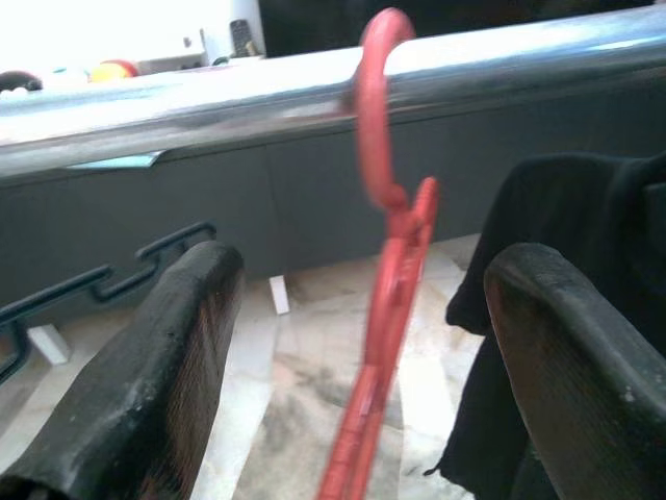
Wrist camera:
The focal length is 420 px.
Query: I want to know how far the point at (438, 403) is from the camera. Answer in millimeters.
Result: Roughly 887 mm
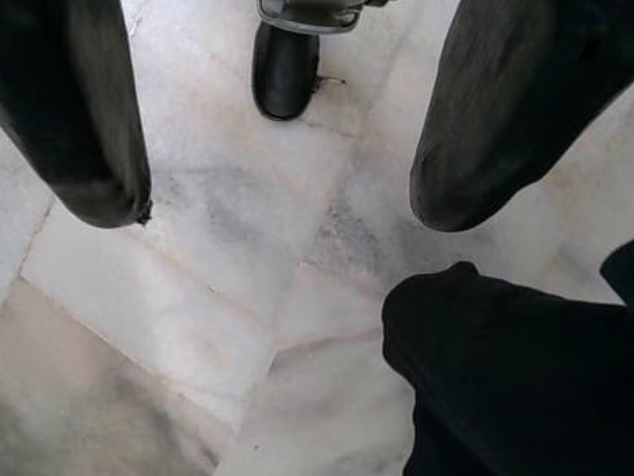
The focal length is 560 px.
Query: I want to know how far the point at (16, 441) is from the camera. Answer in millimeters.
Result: Roughly 613 mm
